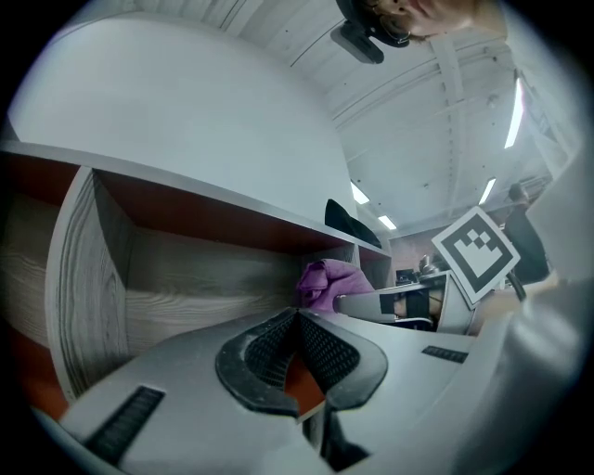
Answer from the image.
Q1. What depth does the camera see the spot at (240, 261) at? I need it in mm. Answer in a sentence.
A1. The distance between the lens and the spot at (240, 261) is 223 mm.

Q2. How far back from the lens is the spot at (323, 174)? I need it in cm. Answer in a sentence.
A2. The spot at (323, 174) is at a depth of 48.5 cm.

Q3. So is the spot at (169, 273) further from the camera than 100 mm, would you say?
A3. Yep.

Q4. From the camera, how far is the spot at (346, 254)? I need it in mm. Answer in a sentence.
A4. The camera sees the spot at (346, 254) at a depth of 224 mm.

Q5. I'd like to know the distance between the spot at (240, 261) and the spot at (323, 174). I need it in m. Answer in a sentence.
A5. Taking depth into account, the spot at (240, 261) and the spot at (323, 174) are 0.420 m apart.

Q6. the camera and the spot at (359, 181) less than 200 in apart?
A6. Yep.

